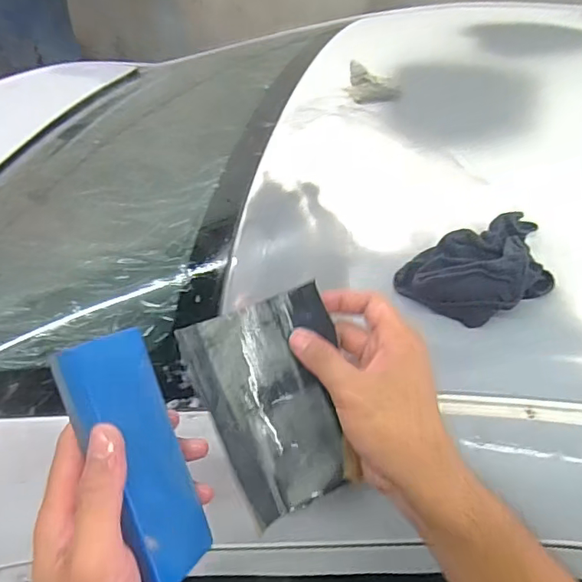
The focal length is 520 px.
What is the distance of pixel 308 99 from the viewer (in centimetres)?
77.4

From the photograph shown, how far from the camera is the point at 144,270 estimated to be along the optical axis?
0.608m

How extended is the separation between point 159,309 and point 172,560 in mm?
307

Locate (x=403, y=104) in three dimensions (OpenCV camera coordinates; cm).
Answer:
(15.3, -25.5, 71.2)

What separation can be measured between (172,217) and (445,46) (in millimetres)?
538

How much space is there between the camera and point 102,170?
82.5 centimetres

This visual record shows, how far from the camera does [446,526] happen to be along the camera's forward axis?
290 mm

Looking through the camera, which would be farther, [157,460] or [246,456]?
[246,456]

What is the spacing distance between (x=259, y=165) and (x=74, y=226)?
27.1cm

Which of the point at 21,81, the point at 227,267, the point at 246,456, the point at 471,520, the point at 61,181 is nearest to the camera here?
the point at 471,520

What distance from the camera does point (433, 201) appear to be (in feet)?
1.838

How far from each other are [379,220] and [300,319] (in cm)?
23.4

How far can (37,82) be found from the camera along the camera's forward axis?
1.279m

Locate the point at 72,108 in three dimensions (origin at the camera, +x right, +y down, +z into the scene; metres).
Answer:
(-0.520, -0.434, 1.238)

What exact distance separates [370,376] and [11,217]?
2.380ft

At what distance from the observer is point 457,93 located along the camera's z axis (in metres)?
0.743

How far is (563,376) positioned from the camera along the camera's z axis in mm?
439

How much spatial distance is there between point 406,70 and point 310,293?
556 mm

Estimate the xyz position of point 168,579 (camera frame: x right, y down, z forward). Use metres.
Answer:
(-0.067, 0.158, 0.285)

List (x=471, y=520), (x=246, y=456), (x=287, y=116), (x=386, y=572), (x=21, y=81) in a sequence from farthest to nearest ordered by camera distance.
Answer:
(x=21, y=81)
(x=287, y=116)
(x=386, y=572)
(x=246, y=456)
(x=471, y=520)

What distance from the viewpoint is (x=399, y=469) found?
29.5 centimetres

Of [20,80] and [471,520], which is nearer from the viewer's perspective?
[471,520]

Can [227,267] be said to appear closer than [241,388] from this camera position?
No
